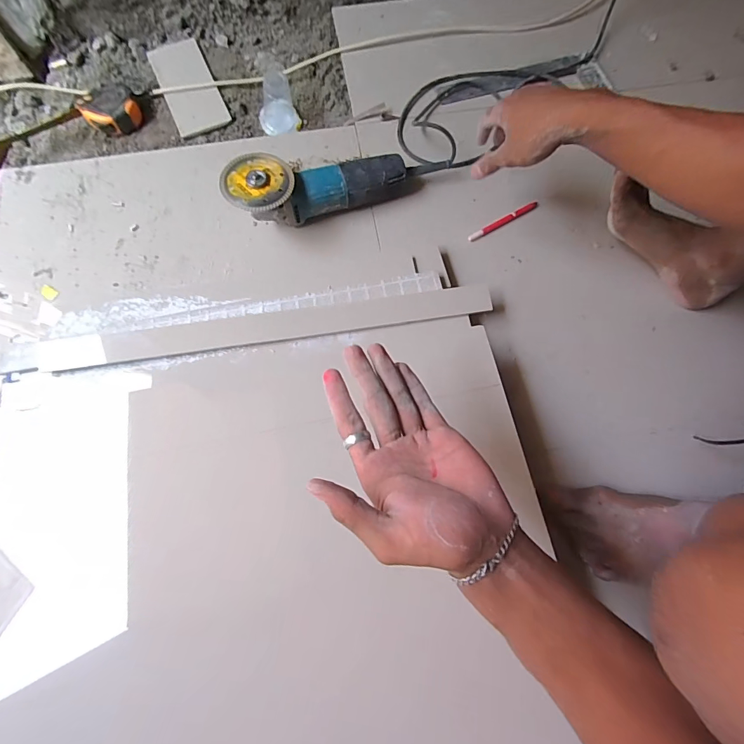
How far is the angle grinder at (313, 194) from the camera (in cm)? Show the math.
Opposite edges: (219, 189), (402, 190)
Physical size parallel to the image plane ≈ 27.8 cm
Apparent size = sqrt((402 - 219)^2 + (190 - 189)^2) = 183 px
Focal length ≈ 400 px
Distance = focal length * physical size / apparent size = 400 * 27.8 / 183 = 60.8 cm
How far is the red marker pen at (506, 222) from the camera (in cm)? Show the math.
Opposite edges: (468, 240), (537, 203)
Physical size parallel to the image plane ≈ 12.6 cm
Apparent size = sqrt((537 - 468)^2 + (240 - 203)^2) = 78 px
Distance = focal length * physical size / apparent size = 400 * 12.6 / 78 = 64.6 cm
